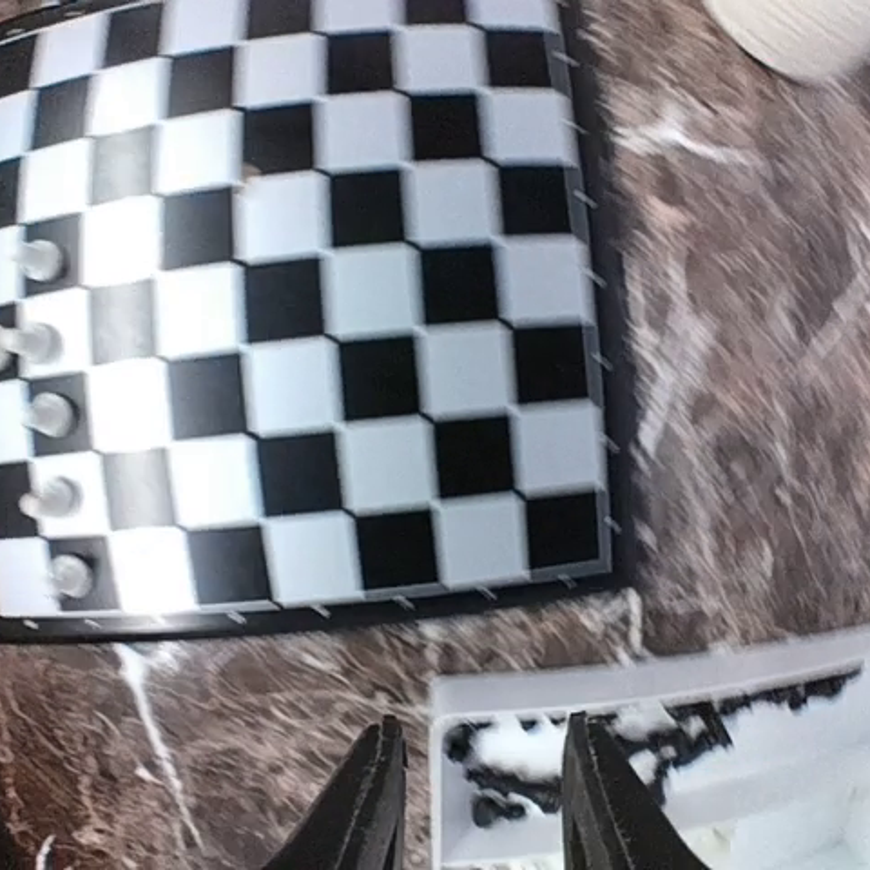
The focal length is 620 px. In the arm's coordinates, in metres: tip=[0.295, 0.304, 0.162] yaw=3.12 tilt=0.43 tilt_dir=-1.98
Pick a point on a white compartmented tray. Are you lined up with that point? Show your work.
White compartmented tray: pixel (807, 792)
Where the gripper would land: (422, 560)
Error right in the image ≈ 0.188 m
Error up in the image ≈ -0.140 m
Image right, in the arm's axes = (cos(yaw), sin(yaw)) = (cos(3.12), sin(3.12)) = (-1.000, 0.022)
Image up, in the arm's axes = (-sin(yaw), cos(yaw)) = (-0.022, -1.000)
Move = error right × image right + error up × image up = 0.188 × (-1.000, 0.022) + (-0.140) × (-0.022, -1.000) = (-0.185, 0.144) m
Goal = tip + move = (0.295, 0.304) + (-0.185, 0.144) = (0.110, 0.448) m
Distance to move = √((-0.185)² + 0.144²) = 0.234 m
Lined up (within 0.02 m)? 0.234 ≥ 0.02, so no
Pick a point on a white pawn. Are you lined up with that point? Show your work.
White pawn: pixel (57, 499)
Where the gripper would land: (422, 560)
Error right in the image ≈ -0.145 m
Error up in the image ≈ 0.024 m
Image right, in the arm's axes = (cos(yaw), sin(yaw)) = (cos(3.12), sin(3.12)) = (-1.000, 0.022)
Image up, in the arm's axes = (-sin(yaw), cos(yaw)) = (-0.022, -1.000)
Move = error right × image right + error up × image up = -0.145 × (-1.000, 0.022) + 0.024 × (-0.022, -1.000) = (0.144, -0.027) m
Goal = tip + move = (0.295, 0.304) + (0.144, -0.027) = (0.439, 0.277) m
Distance to move = √(0.144² + (-0.027)²) = 0.147 m
Lined up (within 0.02 m)? 0.147 ≥ 0.02, so no
